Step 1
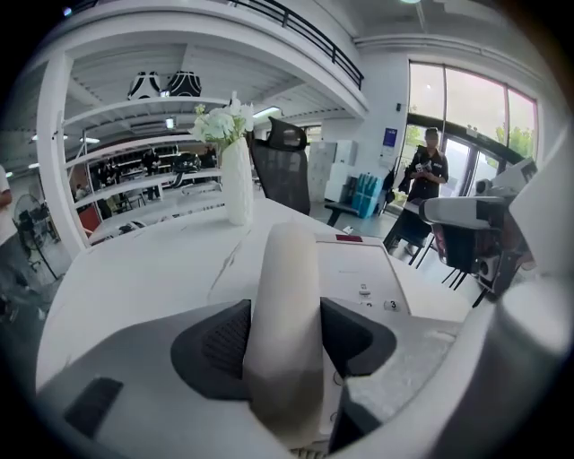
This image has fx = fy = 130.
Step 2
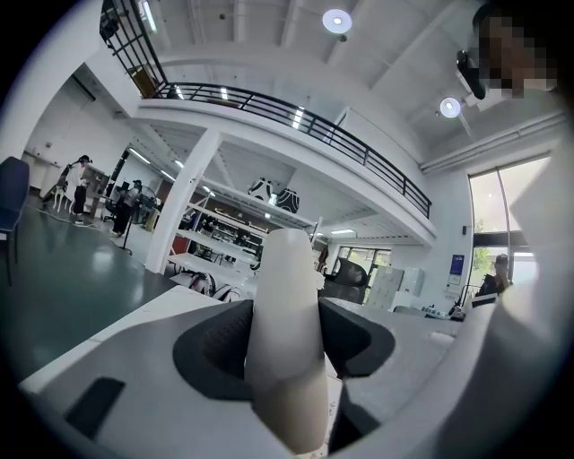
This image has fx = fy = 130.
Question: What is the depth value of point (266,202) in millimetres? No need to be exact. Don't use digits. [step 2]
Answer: One thousand nine hundred eight millimetres.

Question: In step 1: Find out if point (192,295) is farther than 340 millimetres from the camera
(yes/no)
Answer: No.

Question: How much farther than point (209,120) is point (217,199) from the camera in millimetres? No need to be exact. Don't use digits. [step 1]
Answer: One thousand five hundred forty-eight millimetres.

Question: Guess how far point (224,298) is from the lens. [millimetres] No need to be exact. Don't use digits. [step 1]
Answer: One hundred sixty-four millimetres.

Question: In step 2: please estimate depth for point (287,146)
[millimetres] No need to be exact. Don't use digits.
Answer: One thousand eight hundred seventy-eight millimetres.

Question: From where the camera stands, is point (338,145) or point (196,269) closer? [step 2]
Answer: Point (196,269).

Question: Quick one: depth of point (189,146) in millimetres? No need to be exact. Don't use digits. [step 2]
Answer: Two thousand seven hundred thirty-six millimetres.

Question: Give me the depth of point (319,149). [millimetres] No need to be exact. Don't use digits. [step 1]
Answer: Three thousand four hundred fifty-three millimetres.

